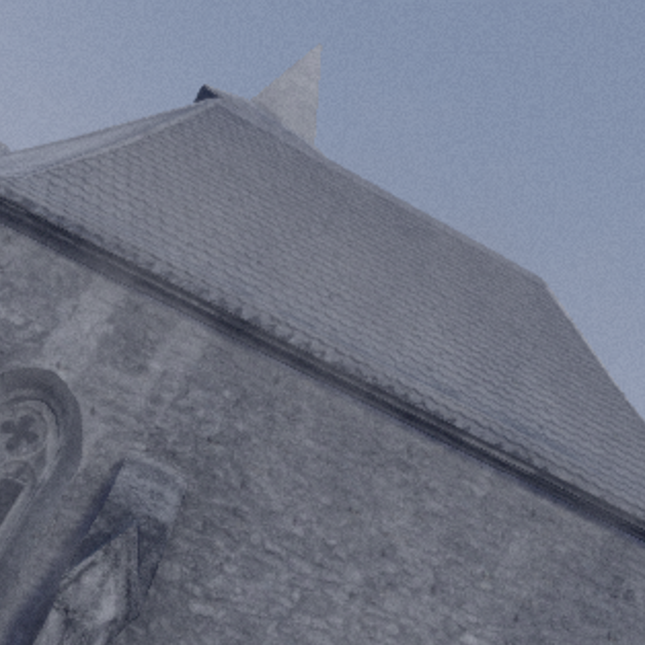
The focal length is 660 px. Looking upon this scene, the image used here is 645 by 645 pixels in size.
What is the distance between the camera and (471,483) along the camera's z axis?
7165 mm

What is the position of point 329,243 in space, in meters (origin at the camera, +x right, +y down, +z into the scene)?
(0.13, -1.12, 9.50)

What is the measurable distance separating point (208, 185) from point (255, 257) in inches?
63.1

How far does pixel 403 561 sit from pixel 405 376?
202cm

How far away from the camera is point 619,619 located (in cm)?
710

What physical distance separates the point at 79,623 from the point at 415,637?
336 centimetres

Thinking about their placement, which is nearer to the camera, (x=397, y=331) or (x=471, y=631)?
(x=471, y=631)

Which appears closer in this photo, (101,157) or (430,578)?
(430,578)

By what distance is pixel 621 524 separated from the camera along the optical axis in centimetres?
735

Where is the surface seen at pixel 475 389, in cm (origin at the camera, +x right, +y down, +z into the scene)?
(193, 85, 813)

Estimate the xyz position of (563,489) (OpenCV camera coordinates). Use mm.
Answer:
(2717, 1887, 7206)

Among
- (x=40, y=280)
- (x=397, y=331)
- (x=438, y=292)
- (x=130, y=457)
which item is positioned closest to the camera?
(x=130, y=457)

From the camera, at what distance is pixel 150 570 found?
525 cm

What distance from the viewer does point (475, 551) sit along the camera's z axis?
22.8 ft

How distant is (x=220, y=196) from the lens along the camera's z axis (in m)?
9.09

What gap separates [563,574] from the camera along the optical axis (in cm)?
711

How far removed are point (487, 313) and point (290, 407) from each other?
4.42 meters

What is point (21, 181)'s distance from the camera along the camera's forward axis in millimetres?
7123

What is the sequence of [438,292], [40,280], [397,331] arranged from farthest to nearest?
1. [438,292]
2. [397,331]
3. [40,280]

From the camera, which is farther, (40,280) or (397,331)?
(397,331)

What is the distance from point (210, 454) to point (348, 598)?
198 cm

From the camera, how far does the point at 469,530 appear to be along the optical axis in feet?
22.9

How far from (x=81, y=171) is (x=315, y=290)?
310cm
